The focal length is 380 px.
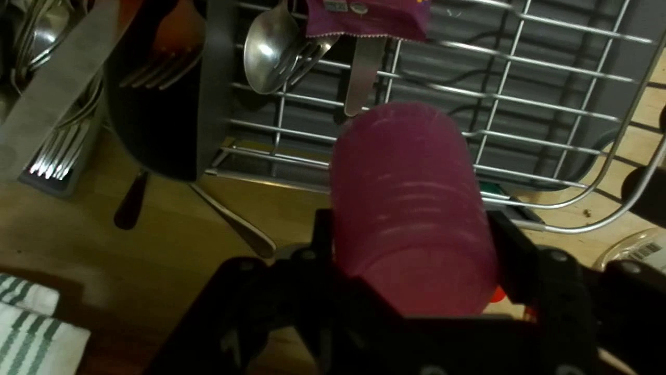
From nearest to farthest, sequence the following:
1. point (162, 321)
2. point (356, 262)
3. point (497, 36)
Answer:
point (356, 262) < point (497, 36) < point (162, 321)

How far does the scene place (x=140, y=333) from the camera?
1.532 ft

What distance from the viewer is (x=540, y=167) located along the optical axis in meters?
0.361

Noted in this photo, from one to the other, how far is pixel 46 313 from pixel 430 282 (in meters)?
0.347

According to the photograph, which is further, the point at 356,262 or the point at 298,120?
the point at 298,120

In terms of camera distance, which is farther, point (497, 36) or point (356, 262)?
point (497, 36)

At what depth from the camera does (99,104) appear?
0.342 meters

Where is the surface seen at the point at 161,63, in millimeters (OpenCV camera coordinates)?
(-96, -69, 211)

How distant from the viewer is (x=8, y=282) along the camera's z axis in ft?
1.039

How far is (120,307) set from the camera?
0.454 m

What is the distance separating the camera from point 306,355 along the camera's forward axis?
47.5 centimetres

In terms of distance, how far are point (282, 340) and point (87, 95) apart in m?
0.337

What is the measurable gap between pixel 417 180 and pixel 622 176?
0.355 metres

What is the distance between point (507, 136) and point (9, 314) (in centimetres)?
44.8

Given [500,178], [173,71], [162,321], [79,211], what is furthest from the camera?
[162,321]

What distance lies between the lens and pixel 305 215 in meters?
0.411

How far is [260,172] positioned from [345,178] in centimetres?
17.2

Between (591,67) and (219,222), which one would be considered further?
(219,222)

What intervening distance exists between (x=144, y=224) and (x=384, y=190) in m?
0.352

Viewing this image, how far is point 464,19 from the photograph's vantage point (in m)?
0.316

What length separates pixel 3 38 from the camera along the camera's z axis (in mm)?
324

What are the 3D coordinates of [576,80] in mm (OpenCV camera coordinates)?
(212, -94, 334)

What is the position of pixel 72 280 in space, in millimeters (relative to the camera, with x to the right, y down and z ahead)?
(-304, 107, 443)
